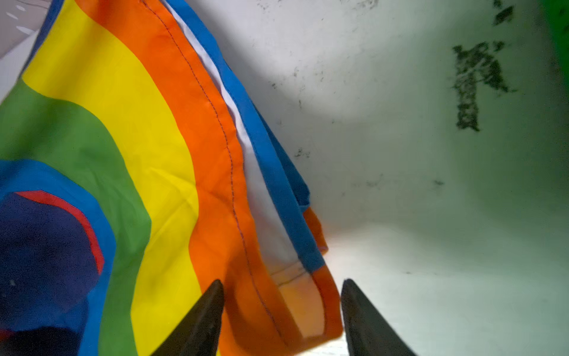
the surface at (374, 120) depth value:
13 cm
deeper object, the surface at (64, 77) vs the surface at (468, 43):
the surface at (64, 77)
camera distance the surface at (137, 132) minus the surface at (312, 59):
2 cm
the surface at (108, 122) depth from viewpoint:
18 cm
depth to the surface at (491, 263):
11 cm
